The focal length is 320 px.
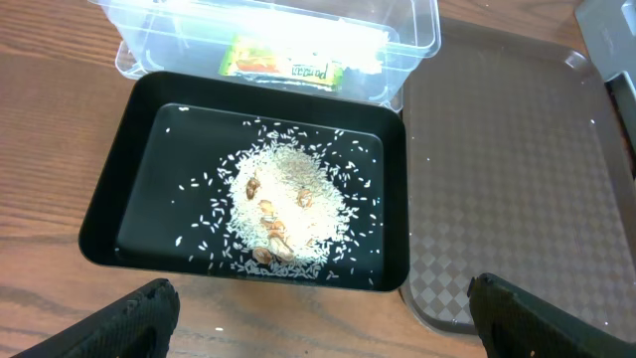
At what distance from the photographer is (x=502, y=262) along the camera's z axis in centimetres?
34.0

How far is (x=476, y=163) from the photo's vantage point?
0.382 meters

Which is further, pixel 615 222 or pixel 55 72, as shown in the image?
pixel 615 222

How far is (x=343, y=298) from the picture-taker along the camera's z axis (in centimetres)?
30.2

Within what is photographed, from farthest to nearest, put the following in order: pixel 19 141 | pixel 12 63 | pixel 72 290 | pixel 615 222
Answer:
pixel 615 222 > pixel 12 63 > pixel 19 141 > pixel 72 290

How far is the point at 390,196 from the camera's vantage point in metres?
0.336

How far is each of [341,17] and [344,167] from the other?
0.219 m

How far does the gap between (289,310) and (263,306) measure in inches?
0.92

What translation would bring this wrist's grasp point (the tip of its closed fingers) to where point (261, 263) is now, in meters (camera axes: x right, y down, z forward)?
(-0.053, 0.043, 0.201)

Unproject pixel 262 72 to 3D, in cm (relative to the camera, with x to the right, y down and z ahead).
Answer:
(-6.2, -11.6, 34.8)

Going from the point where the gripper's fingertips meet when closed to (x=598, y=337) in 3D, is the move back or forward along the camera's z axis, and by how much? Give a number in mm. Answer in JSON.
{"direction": "back", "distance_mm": 36}

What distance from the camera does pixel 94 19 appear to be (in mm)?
372

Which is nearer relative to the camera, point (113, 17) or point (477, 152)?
point (113, 17)

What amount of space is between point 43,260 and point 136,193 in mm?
89

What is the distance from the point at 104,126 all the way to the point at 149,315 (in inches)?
12.24

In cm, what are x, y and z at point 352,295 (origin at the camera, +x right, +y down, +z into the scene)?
(3.0, 11.0, 30.5)

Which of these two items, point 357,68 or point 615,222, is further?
point 615,222

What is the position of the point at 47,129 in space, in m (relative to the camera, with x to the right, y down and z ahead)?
(-0.269, -0.049, 0.314)

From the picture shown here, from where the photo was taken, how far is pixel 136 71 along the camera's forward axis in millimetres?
347

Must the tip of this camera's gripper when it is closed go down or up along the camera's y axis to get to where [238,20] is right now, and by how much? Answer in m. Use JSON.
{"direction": "up", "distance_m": 0.169}

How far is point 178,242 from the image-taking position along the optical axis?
29.3 centimetres

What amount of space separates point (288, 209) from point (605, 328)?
0.350m

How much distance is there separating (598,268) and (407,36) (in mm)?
335

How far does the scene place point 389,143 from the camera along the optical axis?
14.26 inches

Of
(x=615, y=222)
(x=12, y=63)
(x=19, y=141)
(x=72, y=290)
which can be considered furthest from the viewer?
(x=615, y=222)

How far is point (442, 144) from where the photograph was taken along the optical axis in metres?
0.385

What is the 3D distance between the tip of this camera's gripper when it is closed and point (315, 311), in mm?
217
